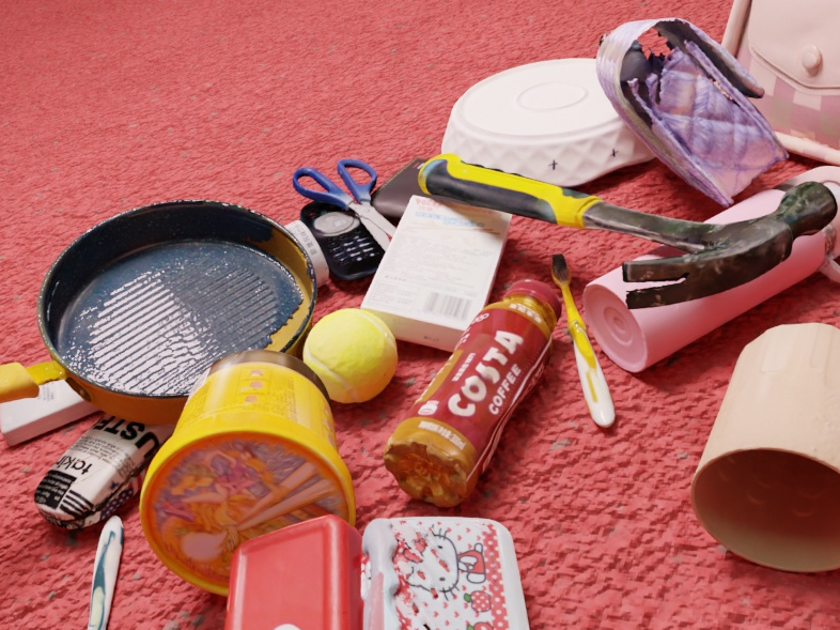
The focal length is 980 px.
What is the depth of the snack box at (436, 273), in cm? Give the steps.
Edge pixels: (467, 206), (407, 341)
True size ~ 11.3 cm
Size in the image = sqrt((467 - 407)**2 + (341 - 206)**2) = 148 px
Depth = focal length * true size / size in the image = 980 * 11.3 / 148 = 74.8 cm
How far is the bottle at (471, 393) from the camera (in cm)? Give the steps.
Edge pixels: (549, 286), (409, 496)
True size ~ 16.1 cm
Size in the image = sqrt((549 - 409)**2 + (496 - 286)**2) = 252 px
Depth = focal length * true size / size in the image = 980 * 16.1 / 252 = 62.6 cm
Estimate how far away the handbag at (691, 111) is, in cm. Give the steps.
Edge pixels: (620, 25), (758, 176)
True size ~ 14.9 cm
Size in the image = sqrt((758 - 620)**2 + (176 - 25)**2) = 205 px
Depth = focal length * true size / size in the image = 980 * 14.9 / 205 = 71.2 cm
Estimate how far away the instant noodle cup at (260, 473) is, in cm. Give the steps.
Edge pixels: (140, 521), (332, 415)
True size ~ 13.1 cm
Size in the image = sqrt((332 - 140)**2 + (521 - 415)**2) = 219 px
Depth = focal length * true size / size in the image = 980 * 13.1 / 219 = 58.6 cm
